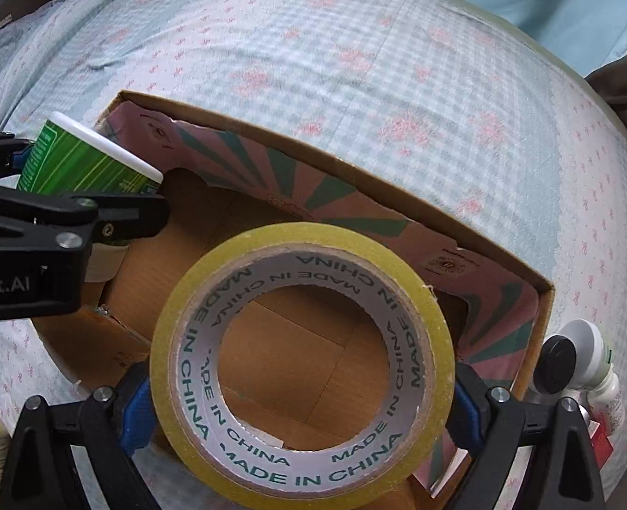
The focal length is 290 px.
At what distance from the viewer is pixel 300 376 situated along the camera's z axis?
0.202 meters

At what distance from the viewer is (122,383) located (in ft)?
0.237

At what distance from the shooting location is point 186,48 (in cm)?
27.7

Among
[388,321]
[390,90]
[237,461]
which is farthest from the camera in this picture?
[390,90]

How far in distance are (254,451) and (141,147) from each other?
22.2cm

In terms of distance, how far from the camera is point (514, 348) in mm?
126

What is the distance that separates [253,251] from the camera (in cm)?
8.6

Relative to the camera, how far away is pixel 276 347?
0.676 ft

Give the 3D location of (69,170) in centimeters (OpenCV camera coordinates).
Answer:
(-9.1, -3.2, 7.3)

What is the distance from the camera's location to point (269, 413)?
18.5 centimetres

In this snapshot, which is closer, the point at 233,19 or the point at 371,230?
the point at 371,230

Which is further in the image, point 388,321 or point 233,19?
point 233,19

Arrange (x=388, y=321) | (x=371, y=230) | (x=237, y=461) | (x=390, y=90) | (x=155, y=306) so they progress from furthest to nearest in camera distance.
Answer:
(x=390, y=90) → (x=155, y=306) → (x=371, y=230) → (x=388, y=321) → (x=237, y=461)

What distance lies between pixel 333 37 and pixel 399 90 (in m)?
0.115

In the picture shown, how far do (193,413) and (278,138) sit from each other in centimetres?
12.6

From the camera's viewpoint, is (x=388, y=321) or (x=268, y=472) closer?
(x=268, y=472)

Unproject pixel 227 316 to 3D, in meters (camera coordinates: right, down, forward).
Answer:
(-0.032, 0.023, 0.102)

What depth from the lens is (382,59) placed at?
262 millimetres

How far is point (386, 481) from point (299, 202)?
0.529ft

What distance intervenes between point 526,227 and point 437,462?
0.224 meters

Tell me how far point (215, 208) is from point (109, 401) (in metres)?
0.184

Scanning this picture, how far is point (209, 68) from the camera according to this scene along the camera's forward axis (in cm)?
26.5

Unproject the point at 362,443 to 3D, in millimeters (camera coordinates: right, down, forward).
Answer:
(19, 70, 87)
